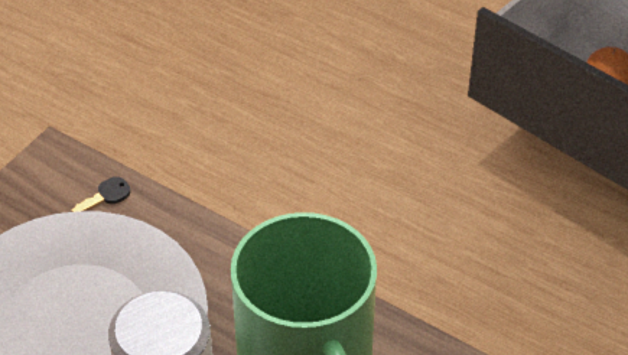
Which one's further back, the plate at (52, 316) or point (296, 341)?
Of the plate at (52, 316) and point (296, 341), the one with the larger depth is the plate at (52, 316).
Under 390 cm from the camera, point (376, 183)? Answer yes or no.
yes
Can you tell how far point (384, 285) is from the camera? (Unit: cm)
As far as I can tell, point (384, 285) is 188 cm from the camera.
